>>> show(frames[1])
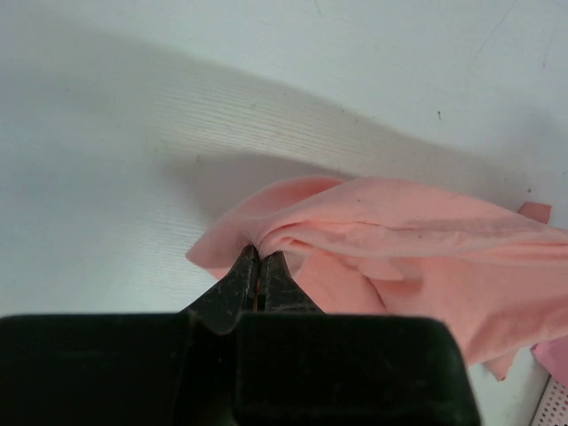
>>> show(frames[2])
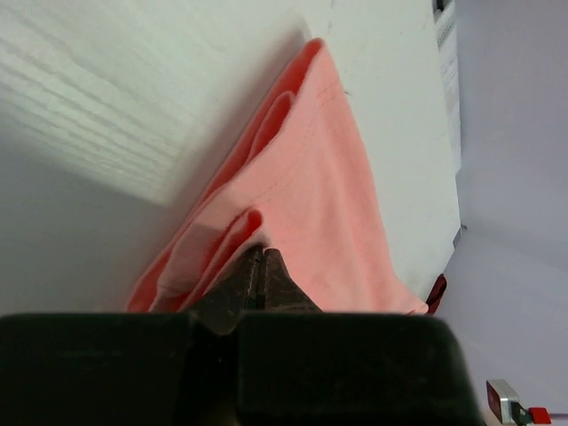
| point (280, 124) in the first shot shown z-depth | 32.5 cm |
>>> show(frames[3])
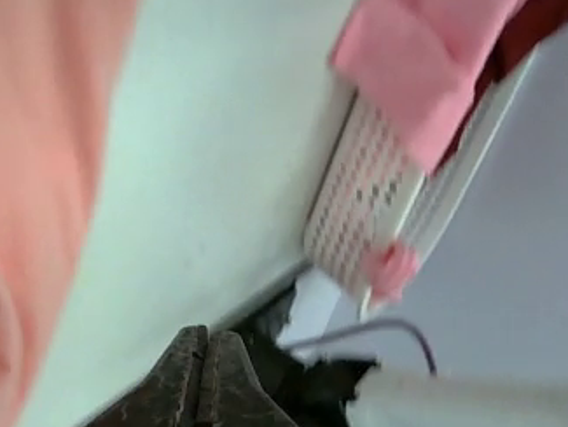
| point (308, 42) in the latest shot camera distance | 46.4 cm |
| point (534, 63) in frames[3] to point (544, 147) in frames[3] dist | 8.7 cm |
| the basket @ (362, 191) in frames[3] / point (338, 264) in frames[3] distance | 7.6 cm |
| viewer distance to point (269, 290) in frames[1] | 9.5 cm |
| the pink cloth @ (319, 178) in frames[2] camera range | 16.5 cm |
